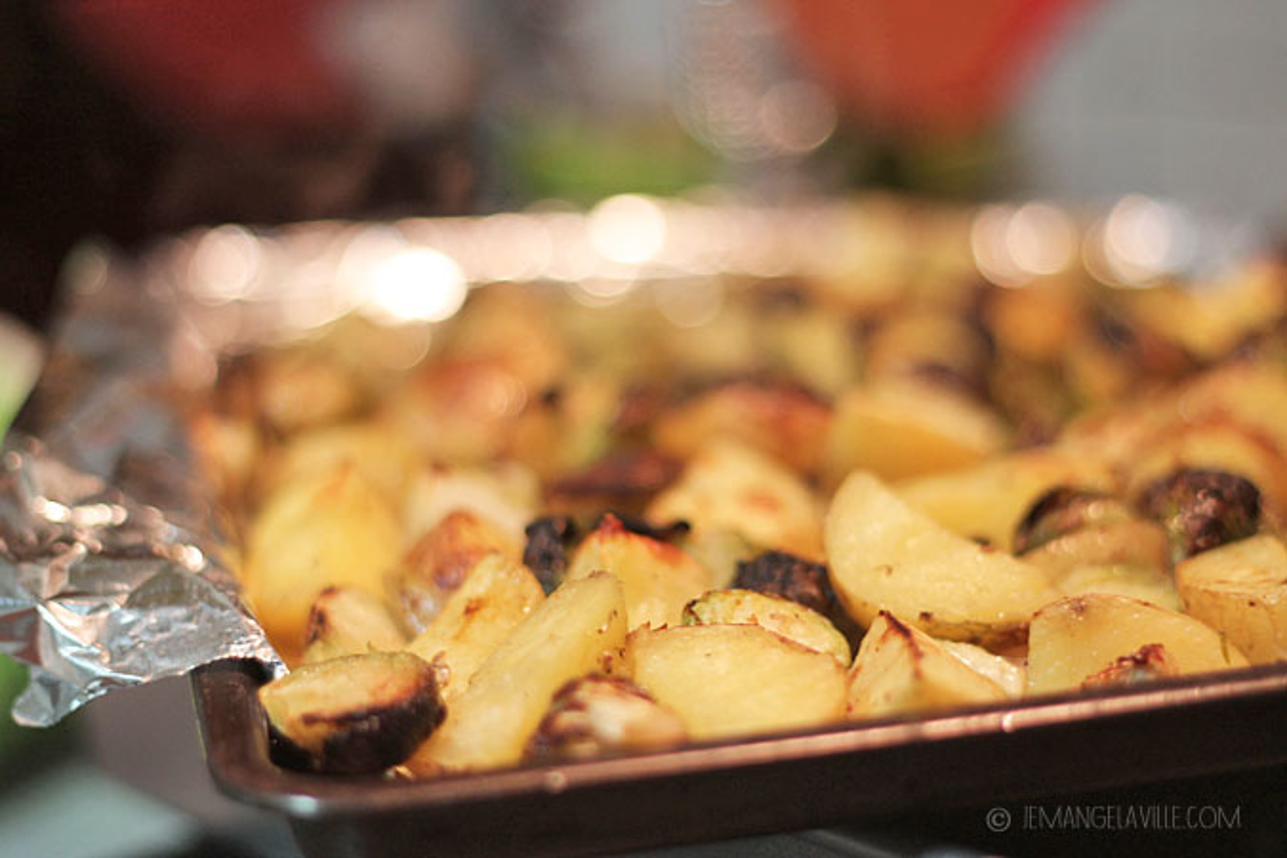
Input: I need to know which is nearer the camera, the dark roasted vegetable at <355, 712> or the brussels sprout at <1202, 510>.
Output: Closer: the dark roasted vegetable
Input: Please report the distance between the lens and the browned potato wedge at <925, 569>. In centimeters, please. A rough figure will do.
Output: I'd estimate 38 cm.
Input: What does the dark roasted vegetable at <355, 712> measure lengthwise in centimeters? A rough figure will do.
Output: About 3 cm, I think.
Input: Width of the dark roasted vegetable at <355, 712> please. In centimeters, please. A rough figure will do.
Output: Probably around 2 cm.
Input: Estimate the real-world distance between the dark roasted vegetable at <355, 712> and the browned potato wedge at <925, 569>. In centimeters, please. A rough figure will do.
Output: Looks like 12 cm.
